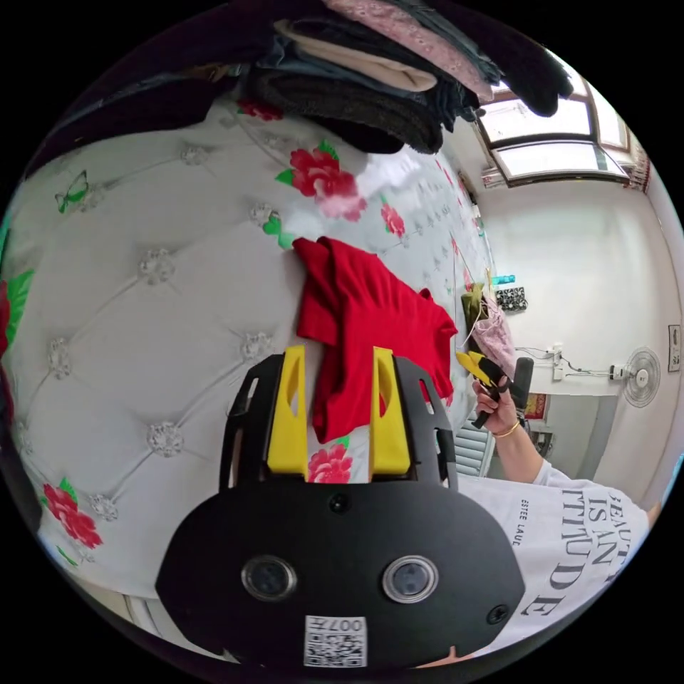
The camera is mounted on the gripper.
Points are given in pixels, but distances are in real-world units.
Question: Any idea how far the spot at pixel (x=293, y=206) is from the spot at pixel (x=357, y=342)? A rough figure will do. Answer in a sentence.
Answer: From the spot at pixel (x=293, y=206) to the spot at pixel (x=357, y=342) it is 17 cm.

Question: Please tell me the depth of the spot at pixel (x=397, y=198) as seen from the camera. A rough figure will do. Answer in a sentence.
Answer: The distance from the camera to the spot at pixel (x=397, y=198) comes out to 35 cm.

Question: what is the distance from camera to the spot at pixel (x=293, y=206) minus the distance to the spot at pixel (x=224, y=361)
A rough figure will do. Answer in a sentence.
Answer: Relative to the spot at pixel (x=224, y=361), the spot at pixel (x=293, y=206) is further back by 4 cm.

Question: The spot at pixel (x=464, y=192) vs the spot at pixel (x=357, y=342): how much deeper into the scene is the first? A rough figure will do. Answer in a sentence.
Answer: The depth of the spot at pixel (x=464, y=192) minus the depth of the spot at pixel (x=357, y=342) comes out to 93 cm.

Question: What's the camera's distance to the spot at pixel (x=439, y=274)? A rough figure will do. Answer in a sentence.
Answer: Along the camera's viewing axis, the spot at pixel (x=439, y=274) is 47 cm out.

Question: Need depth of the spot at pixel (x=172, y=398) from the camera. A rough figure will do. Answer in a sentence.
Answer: Judging by eye, the spot at pixel (x=172, y=398) is 12 cm from the camera.

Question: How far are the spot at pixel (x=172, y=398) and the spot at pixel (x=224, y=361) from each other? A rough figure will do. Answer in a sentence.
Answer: The distance of the spot at pixel (x=172, y=398) from the spot at pixel (x=224, y=361) is about 5 cm.

